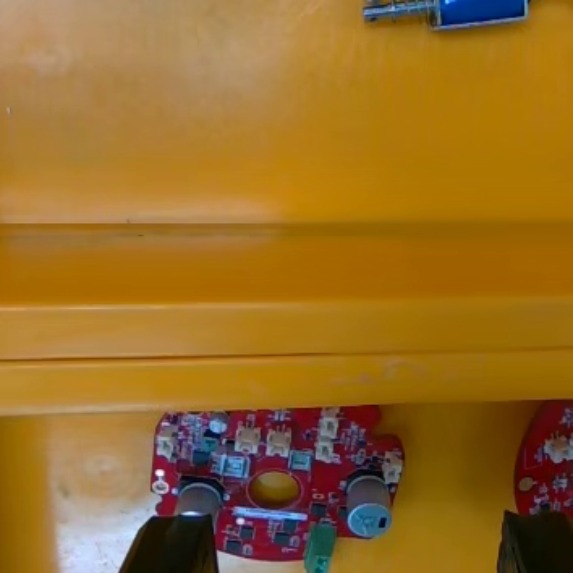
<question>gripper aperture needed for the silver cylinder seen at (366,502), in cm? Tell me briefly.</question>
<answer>Width-wise, the silver cylinder seen at (366,502) comes in at 1.5 cm.</answer>
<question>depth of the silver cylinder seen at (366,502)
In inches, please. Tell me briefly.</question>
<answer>The silver cylinder seen at (366,502) has a depth from the camera of 8.9 in.</answer>
